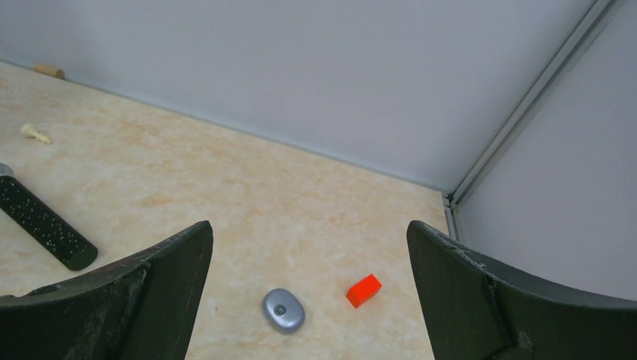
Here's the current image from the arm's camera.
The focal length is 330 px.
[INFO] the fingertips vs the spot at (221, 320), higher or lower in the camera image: higher
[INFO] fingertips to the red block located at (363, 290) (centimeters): 37.8
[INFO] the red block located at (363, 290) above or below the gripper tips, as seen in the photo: below
